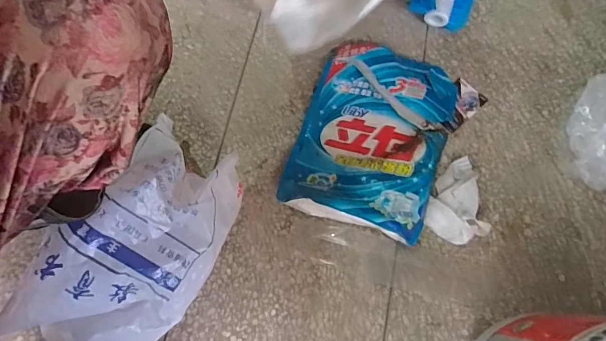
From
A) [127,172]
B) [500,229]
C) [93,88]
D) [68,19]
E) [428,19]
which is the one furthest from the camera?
[428,19]

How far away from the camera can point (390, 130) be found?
0.604 meters

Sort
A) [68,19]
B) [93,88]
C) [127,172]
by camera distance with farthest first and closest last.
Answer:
[127,172] > [93,88] > [68,19]

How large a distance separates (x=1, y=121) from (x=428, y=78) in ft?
1.824

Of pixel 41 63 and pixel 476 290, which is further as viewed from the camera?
pixel 476 290

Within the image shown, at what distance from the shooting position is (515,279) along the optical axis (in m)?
0.537

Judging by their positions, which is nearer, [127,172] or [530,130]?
[127,172]

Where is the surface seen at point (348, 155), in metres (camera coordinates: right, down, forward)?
(0.070, -0.024, 0.596)

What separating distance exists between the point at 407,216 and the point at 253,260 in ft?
0.746

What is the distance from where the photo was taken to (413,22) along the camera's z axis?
66.5 cm

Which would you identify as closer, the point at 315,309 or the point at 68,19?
the point at 68,19

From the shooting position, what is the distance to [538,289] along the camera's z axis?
21.02 inches

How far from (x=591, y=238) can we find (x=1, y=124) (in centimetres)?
69.0

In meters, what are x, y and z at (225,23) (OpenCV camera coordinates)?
(-0.136, -0.257, 0.672)

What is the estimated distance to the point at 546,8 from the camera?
662 millimetres

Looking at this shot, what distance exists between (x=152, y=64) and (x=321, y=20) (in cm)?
23.3

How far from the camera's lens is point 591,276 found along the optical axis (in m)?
0.537

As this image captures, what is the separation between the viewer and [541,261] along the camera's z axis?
54.4 centimetres

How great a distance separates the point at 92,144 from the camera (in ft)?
0.882

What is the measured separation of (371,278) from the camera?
1.785 ft

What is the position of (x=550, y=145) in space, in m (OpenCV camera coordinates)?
(0.382, -0.039, 0.593)

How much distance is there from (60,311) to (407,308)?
0.427 metres

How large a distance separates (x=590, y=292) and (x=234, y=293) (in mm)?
495
